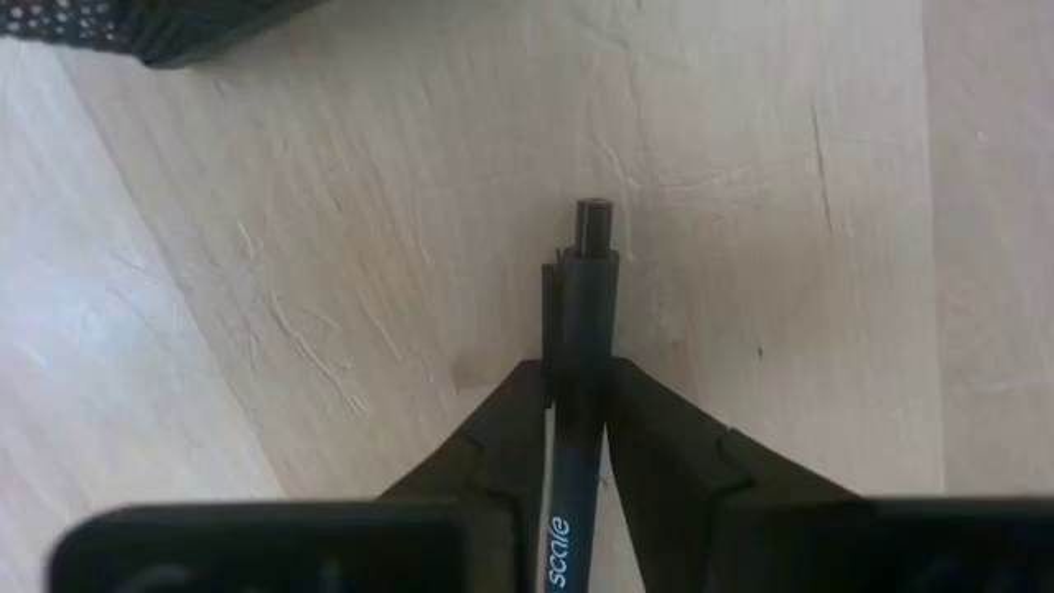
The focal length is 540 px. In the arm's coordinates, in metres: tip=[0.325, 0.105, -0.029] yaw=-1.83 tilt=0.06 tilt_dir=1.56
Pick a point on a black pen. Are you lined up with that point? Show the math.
Black pen: pixel (580, 312)
Where the gripper would land: (577, 385)
Error right in the image ≈ 0.000 m
Error up in the image ≈ 0.024 m
Image right, in the arm's axes = (cos(yaw), sin(yaw)) = (cos(-1.83), sin(-1.83)) = (-0.256, -0.967)
Image up, in the arm's axes = (-sin(yaw), cos(yaw)) = (0.967, -0.256)
Move = error right × image right + error up × image up = 0.000 × (-0.256, -0.967) + 0.024 × (0.967, -0.256) = (0.023, -0.006) m
Target = tip + move = (0.325, 0.105) + (0.023, -0.006) = (0.348, 0.099) m
Length of the move = √(0.023² + (-0.006)²) = 0.024 m
Lined up (within 0.02 m)? 0.024 ≥ 0.02, so no
